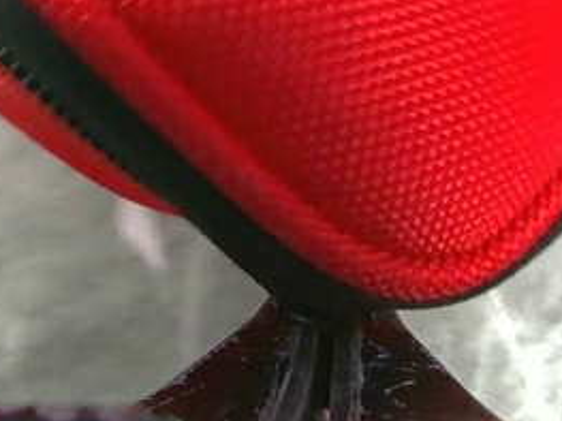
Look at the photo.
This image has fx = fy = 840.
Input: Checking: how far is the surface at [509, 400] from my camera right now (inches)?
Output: 9.0
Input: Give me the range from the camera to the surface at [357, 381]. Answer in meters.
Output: 0.088
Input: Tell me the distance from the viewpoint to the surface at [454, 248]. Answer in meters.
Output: 0.098
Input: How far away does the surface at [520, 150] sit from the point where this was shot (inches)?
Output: 4.0
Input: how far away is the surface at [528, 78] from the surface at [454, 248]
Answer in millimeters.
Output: 24
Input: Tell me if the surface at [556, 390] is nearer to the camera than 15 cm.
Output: nope
